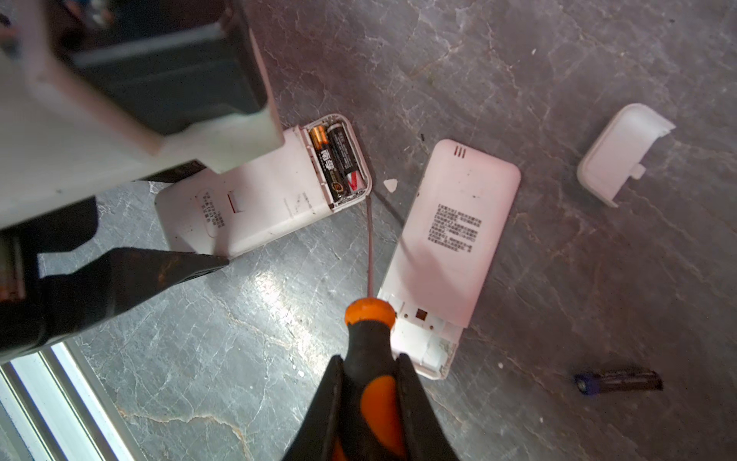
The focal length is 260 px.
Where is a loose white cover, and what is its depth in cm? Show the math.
Pixel: (622, 156)
Edge pixels: (592, 194), (653, 110)
Apparent span = sqrt((653 - 592)^2 + (194 - 110)^2) = 104 px
True span: about 5.9 cm
Depth = focal length * true span / apparent span = 260 * 5.9 / 104 = 14.8 cm
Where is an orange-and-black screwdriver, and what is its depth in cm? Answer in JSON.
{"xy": [371, 339], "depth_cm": 8.6}
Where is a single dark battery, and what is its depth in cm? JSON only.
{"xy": [620, 381], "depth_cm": 14.9}
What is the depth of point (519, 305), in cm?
16.2
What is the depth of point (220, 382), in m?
0.17
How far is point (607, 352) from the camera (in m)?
0.16
